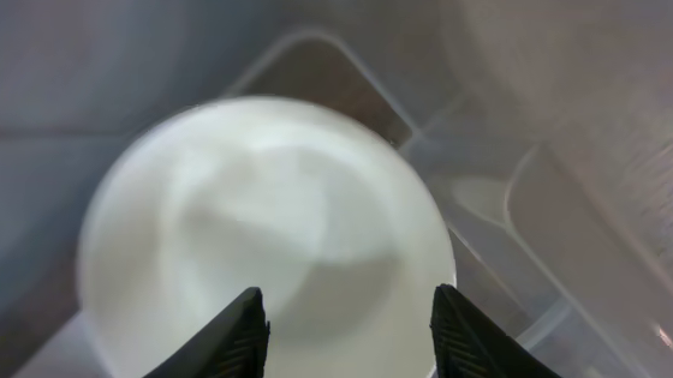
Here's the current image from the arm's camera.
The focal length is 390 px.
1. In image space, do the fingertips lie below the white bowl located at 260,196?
yes
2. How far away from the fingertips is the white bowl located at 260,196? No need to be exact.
8cm
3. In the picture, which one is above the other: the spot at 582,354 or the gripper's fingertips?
the gripper's fingertips
